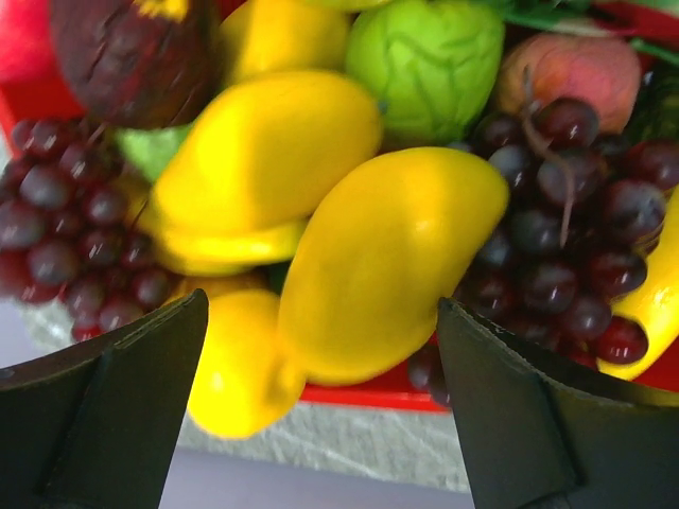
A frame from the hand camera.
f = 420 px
**After the wrist spins the camera half a turn around its viewing axis, where would the yellow mango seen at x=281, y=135 be relative to the yellow fruit seen at x=389, y=243: right or left?**
Right.

**Asked to hand over the left-hand one of the two as seen in the picture, which would you give, the yellow mango or the yellow fruit seen at x=389, y=243?**
The yellow mango.

**In a coordinate system for this image where y increases upward, would the red apple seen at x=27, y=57 get a lower y value than the yellow mango?**
No.

**If this photo were rotated 180 degrees, which would then sit nearer the top edge, the yellow mango or the yellow fruit seen at x=389, y=243?**
The yellow fruit.

**If y coordinates were measured upward from the bottom edge of the photo, which of the red apple or the yellow fruit seen at x=389, y=243 would have the smaller y?**
The yellow fruit.

**Hooking the red apple and towing it rightward across the picture would take it which way, toward the centre or away from the centre?**
Toward the centre.

